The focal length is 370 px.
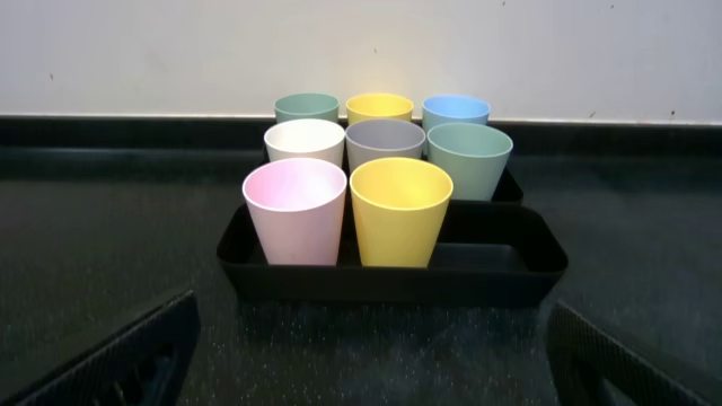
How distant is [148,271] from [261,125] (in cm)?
26.8

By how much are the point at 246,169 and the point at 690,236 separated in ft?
1.67

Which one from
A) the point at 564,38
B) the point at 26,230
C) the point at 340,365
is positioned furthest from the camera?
the point at 564,38

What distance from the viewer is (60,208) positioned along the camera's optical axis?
0.41m

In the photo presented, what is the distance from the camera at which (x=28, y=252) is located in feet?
1.13

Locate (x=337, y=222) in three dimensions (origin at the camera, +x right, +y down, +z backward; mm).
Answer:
(-13, 14, -281)

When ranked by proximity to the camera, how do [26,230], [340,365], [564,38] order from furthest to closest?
[564,38], [26,230], [340,365]

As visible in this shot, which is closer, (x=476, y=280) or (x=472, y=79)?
(x=476, y=280)

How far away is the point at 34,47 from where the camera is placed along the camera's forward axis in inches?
19.81

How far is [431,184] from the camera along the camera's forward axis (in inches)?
11.98

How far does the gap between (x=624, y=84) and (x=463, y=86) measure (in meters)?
0.22

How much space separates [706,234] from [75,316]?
59.3cm

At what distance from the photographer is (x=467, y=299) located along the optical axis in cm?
28.4

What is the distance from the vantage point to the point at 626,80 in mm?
494

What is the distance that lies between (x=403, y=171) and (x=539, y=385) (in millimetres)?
182

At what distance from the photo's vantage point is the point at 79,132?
0.53 m

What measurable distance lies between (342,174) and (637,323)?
0.835ft

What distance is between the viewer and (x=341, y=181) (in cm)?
28.7

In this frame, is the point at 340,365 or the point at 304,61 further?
the point at 304,61

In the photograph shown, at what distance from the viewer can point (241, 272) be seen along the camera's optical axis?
27.4 cm

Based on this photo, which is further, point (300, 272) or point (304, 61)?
point (304, 61)

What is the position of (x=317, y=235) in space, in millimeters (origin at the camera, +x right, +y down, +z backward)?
(-27, 23, -265)

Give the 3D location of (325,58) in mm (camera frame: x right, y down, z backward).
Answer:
(-40, -199, -496)
